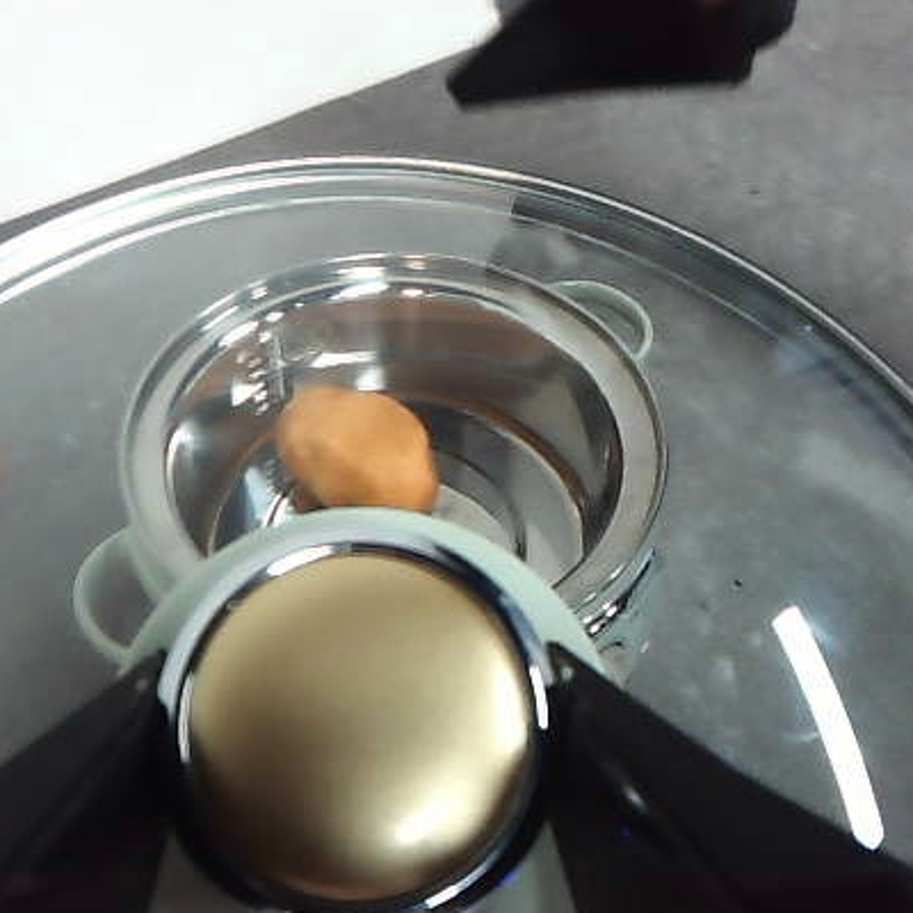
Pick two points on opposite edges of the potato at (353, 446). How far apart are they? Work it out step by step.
Actual size ≈ 7.8 cm
Opposite edges: (276, 443), (435, 451)
Size in the image = √((435 - 276)² + (451 - 443)²) = 159 px
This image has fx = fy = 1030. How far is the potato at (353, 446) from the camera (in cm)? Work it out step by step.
Depth = focal length × actual size / size in the image = 1030 × 7.8 / 159 = 50.5 cm
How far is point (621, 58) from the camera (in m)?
0.305
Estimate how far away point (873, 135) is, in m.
0.807
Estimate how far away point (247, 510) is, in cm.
52.8
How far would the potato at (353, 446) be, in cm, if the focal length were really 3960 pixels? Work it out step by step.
Depth = focal length × actual size / size in the image = 3960 × 7.8 / 159 = 194.3 cm
